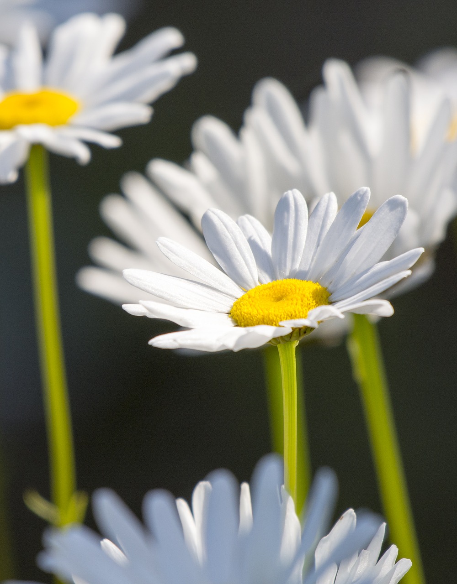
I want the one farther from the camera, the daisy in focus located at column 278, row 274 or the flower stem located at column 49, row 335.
My answer is the flower stem.

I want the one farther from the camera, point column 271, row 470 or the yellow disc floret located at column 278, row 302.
My answer is the yellow disc floret located at column 278, row 302.

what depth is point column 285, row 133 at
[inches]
Approximately 10.1 inches.

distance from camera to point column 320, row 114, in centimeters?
Maybe 25.4 centimeters.

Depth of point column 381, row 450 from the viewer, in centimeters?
Estimated at 21.5 centimeters.

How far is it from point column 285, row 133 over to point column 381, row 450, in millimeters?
I get 83 millimeters.

